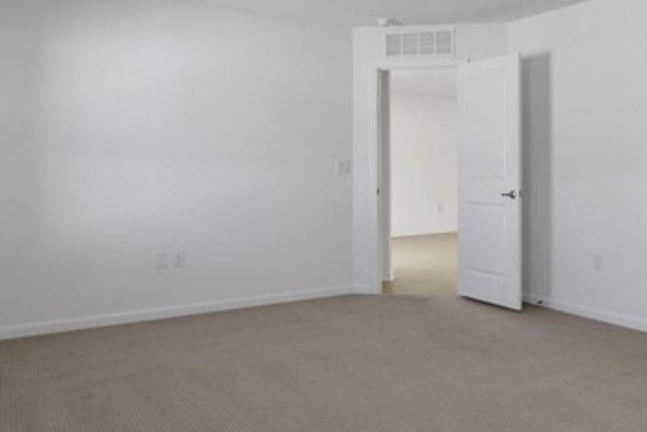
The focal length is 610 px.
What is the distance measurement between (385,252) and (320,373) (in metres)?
2.81

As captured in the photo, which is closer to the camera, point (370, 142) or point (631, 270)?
point (631, 270)

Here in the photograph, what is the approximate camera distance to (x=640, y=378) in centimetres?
326

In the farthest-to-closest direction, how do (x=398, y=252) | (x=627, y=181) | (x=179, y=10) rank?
(x=398, y=252) > (x=179, y=10) > (x=627, y=181)

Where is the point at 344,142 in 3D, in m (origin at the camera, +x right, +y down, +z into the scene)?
(0.22, -0.70, 5.79)

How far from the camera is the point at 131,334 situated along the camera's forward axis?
476 cm

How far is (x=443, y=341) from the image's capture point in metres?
4.18

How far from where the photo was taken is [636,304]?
4.26 m

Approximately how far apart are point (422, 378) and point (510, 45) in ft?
10.6

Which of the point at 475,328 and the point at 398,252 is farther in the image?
the point at 398,252

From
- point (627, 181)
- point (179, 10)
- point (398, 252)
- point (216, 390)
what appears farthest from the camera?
point (398, 252)

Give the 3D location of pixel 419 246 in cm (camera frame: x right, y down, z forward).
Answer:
(148, 46, 927)

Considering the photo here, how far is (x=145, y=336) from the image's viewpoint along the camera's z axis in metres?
4.69

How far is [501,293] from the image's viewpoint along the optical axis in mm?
5071

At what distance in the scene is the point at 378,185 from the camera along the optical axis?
5.80 metres

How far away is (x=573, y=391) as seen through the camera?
10.3 ft

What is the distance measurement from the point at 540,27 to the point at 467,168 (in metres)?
1.39

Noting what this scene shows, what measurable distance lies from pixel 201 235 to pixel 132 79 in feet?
4.42

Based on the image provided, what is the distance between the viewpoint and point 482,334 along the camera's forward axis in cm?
433

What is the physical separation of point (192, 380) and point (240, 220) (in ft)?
6.52

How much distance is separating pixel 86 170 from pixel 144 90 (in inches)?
29.1

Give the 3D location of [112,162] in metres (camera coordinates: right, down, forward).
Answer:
(-1.57, -0.42, 5.00)
